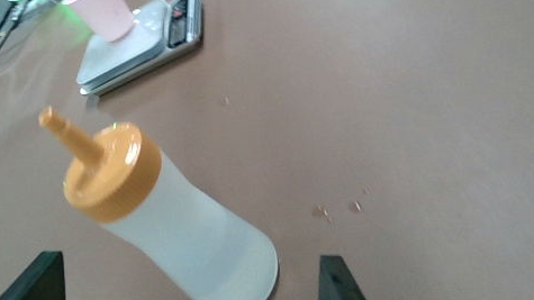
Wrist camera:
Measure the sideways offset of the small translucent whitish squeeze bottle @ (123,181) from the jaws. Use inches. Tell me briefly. About 1.5 in left.
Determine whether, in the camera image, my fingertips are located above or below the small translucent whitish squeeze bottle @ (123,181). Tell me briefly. The fingertips appear below the small translucent whitish squeeze bottle @ (123,181) in the camera image.
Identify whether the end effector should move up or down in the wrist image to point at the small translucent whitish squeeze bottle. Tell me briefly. Looks like up.
